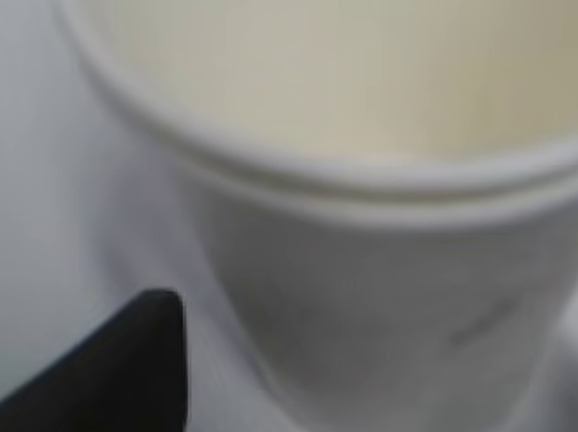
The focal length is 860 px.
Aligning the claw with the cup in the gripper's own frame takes 0.001 metres to the left and 0.008 metres up.
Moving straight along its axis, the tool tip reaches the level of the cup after 0.048 metres.
